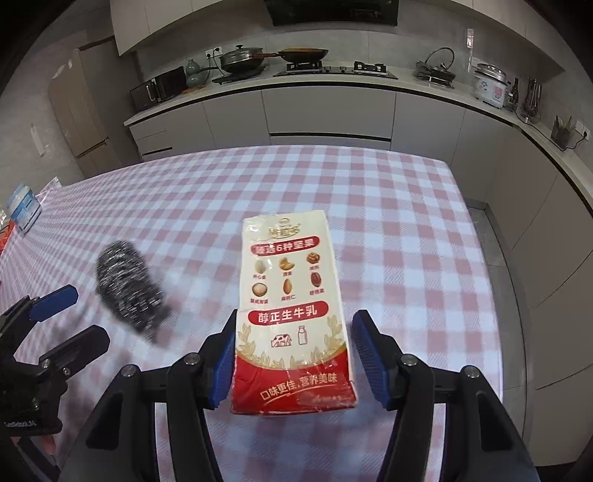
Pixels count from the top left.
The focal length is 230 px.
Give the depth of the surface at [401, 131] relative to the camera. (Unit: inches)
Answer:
43.1 in.
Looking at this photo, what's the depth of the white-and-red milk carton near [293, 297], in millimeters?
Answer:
98 mm.
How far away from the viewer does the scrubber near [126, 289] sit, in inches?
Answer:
4.4 in.
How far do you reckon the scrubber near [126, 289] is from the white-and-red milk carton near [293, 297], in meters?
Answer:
0.108 m.
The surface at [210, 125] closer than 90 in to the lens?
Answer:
Yes.
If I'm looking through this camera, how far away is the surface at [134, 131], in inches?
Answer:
53.5 in.
